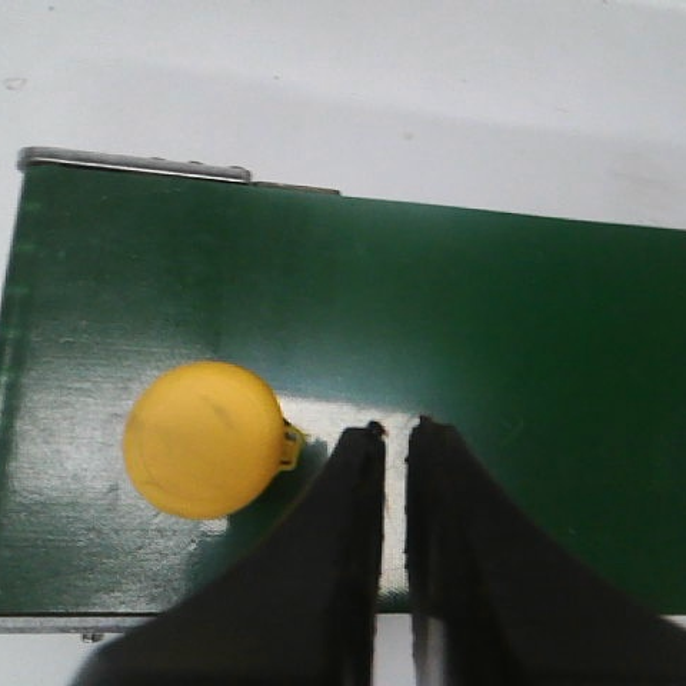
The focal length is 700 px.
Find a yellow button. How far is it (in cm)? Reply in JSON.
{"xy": [207, 435], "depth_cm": 16.7}
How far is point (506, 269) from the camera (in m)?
0.270
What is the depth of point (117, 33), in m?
0.331
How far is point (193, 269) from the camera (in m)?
0.248
